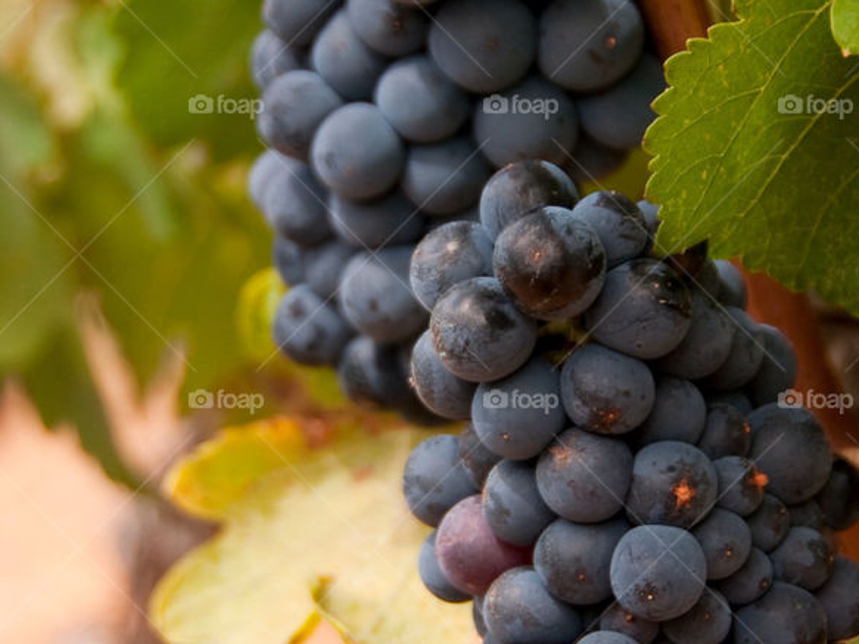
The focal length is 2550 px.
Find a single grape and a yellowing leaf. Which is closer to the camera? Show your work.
Single grape: pixel (550, 264), depth ≈ 33.7 cm
Yellowing leaf: pixel (305, 568), depth ≈ 44.9 cm
Depths: 33.7 < 44.9
Answer: single grape
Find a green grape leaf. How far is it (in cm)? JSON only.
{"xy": [828, 158], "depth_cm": 37.2}
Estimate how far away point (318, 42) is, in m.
0.407
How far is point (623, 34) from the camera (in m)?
0.383
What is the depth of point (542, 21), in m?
0.387
